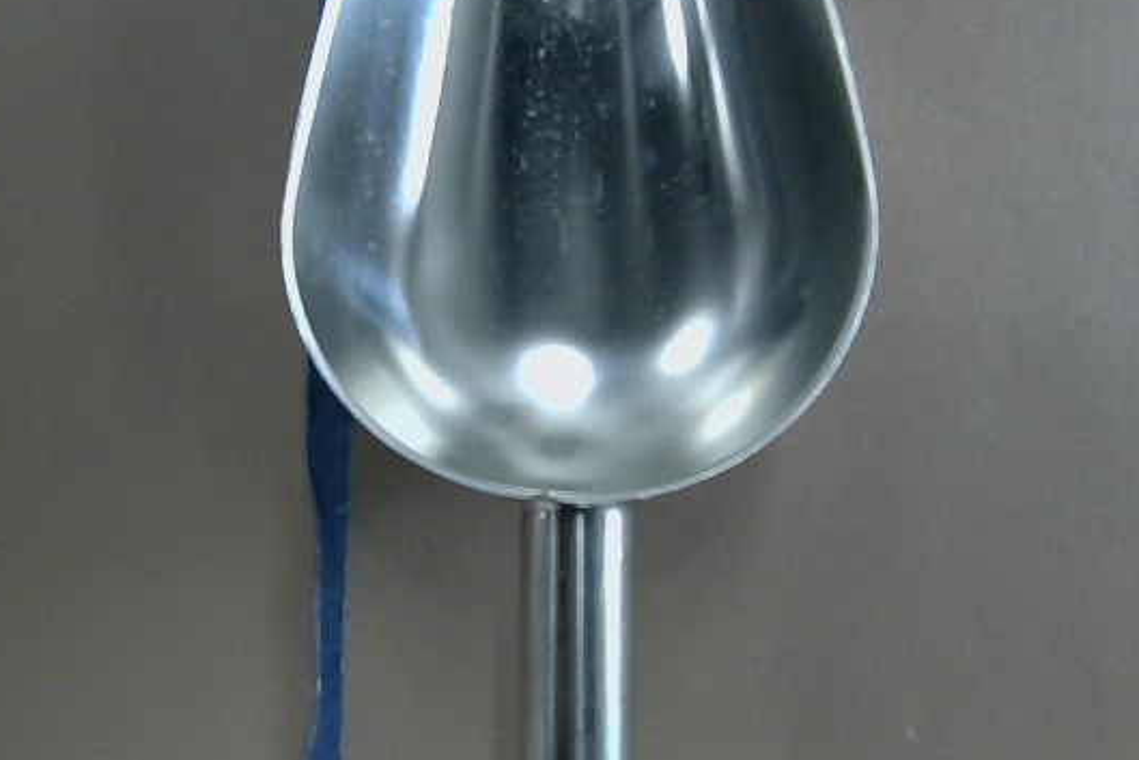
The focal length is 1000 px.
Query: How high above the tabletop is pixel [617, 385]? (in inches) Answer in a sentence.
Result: It's 0.9 inches up.
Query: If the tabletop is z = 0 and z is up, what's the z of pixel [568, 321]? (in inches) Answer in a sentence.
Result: Its height is 0.7 inches.
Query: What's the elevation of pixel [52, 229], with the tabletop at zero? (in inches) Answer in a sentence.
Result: Its height is 0.0 inches.
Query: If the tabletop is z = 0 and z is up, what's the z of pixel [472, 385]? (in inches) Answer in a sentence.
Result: It's 1.0 inches up.
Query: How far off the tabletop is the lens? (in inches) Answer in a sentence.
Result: The camera is at 8.2 inches.
